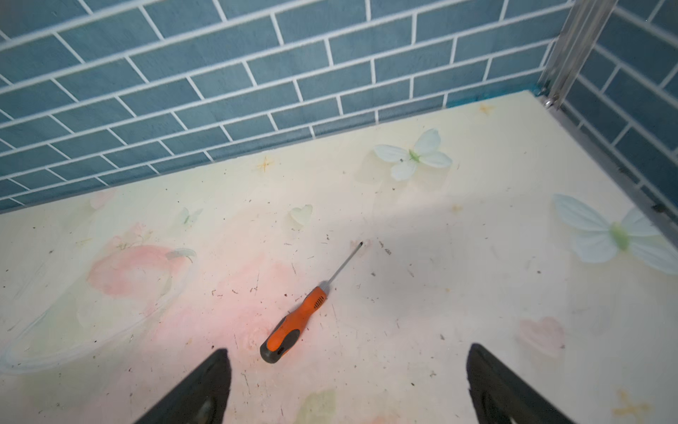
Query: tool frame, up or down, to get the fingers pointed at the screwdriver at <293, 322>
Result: Down
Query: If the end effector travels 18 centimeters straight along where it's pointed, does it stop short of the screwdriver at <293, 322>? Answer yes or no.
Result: No
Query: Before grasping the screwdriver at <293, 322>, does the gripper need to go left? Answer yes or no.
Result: Yes
